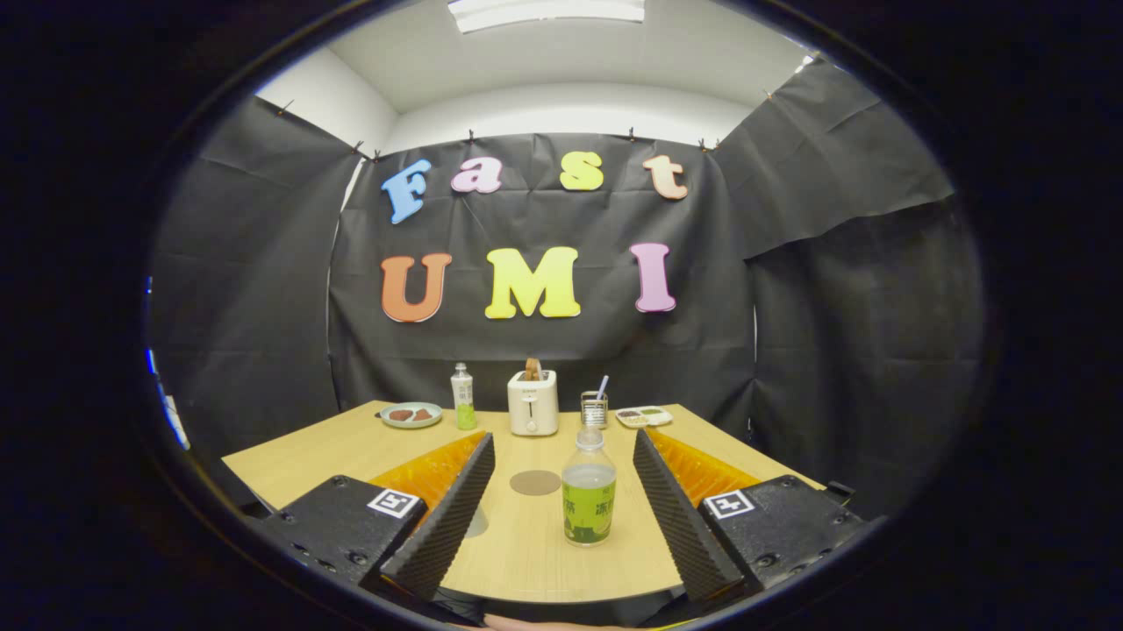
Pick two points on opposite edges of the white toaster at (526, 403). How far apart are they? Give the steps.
Actual size: about 12.8 cm
Endpoints: (508, 404), (557, 402)
Size in pixels = sqrt((557 - 508)^2 + (404 - 402)^2) = 49 px
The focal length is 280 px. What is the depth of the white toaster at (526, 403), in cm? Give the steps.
Depth = focal length * actual size / size in pixels = 280 * 12.8 / 49 = 73.1 cm
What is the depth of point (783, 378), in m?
0.81
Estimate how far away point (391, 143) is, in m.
1.07
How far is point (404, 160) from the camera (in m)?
1.03
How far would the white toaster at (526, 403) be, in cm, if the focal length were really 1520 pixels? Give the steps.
Depth = focal length * actual size / size in pixels = 1520 * 12.8 / 49 = 397.1 cm
